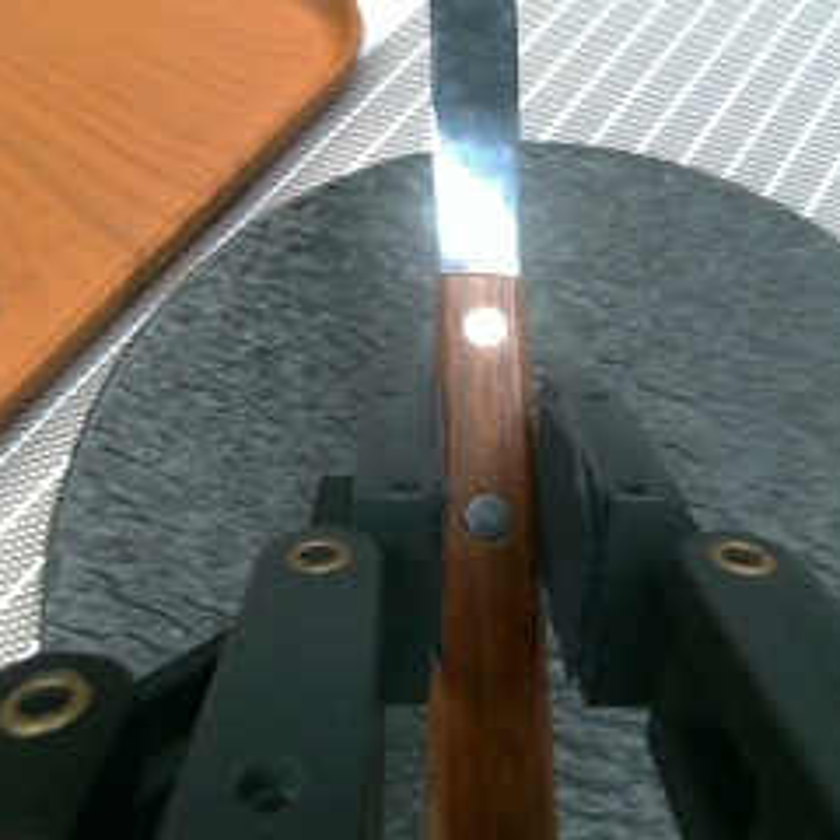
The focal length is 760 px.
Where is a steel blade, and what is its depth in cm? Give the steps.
Position in the image: (474, 40)
Edge pixels: (435, 138), (516, 138)
Size in pixels = 516 - 435 = 81 px
Actual size ≈ 1.2 cm
Distance = focal length × actual size / size in pixels = 760 × 1.2 / 81 = 11.3 cm
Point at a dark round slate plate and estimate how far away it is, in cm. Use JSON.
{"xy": [817, 407], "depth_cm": 17.8}
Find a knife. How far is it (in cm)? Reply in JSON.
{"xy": [491, 778], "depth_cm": 8.8}
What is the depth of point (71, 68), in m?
0.228
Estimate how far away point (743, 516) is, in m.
0.171
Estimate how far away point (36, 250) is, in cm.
20.2
